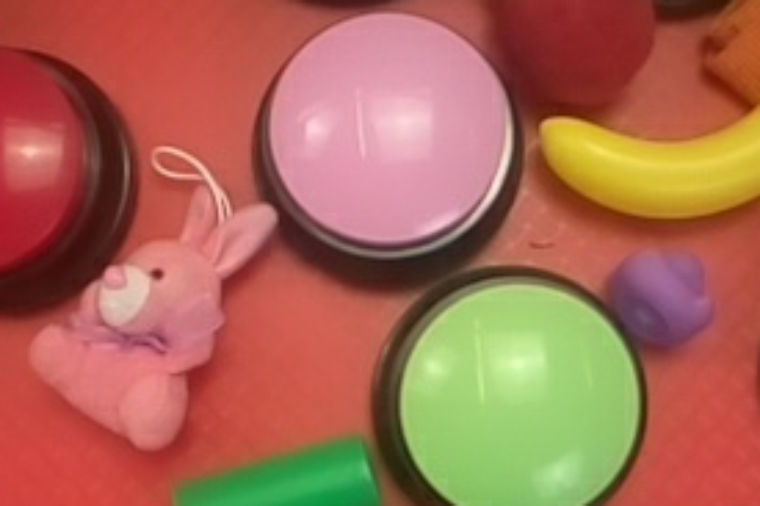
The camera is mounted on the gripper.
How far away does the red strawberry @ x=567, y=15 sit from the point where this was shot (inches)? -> 10.7
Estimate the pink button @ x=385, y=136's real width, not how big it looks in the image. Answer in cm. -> 7.9
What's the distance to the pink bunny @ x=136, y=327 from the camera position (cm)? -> 27.1
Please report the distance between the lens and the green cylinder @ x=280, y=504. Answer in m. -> 0.274
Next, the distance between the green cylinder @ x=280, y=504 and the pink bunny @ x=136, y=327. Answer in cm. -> 6.8
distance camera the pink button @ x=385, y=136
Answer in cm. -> 27.3
